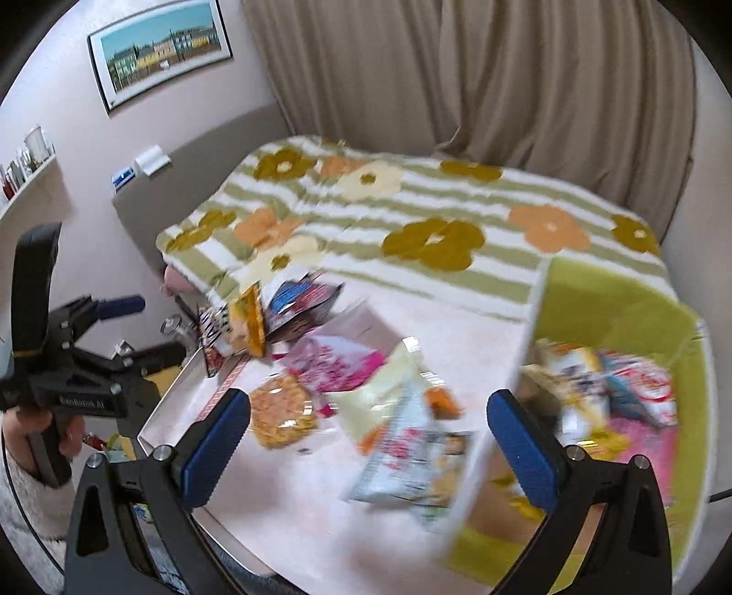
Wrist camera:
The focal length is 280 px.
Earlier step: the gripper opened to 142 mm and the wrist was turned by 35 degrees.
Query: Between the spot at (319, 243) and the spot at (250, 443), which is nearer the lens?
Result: The spot at (250, 443)
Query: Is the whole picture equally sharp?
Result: No, the packets and the bin towards the lower right look blurred, while other parts are clearer.
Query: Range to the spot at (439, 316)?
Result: 391 mm
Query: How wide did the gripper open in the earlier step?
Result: 142 mm
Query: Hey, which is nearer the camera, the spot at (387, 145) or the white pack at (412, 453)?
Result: The white pack at (412, 453)
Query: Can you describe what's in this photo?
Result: A gripper with blue pads is held over a white table with colourful snack packets and a green bin holding more packets, with a bed with a flowered, striped cover and closed curtains behind, and a hand holding another black device on the left.
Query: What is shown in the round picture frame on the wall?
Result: The frame is rectangular, not round, and its picture shows a row of buildings under a blue-green sky.
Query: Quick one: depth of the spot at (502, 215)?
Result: 819 mm
